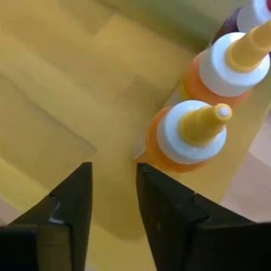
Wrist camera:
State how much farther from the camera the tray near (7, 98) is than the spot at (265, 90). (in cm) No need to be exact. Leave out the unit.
5

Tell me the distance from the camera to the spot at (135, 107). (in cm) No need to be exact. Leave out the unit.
21

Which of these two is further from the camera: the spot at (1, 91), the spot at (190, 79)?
spot at (1, 91)

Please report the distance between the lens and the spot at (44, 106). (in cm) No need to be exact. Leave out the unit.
20

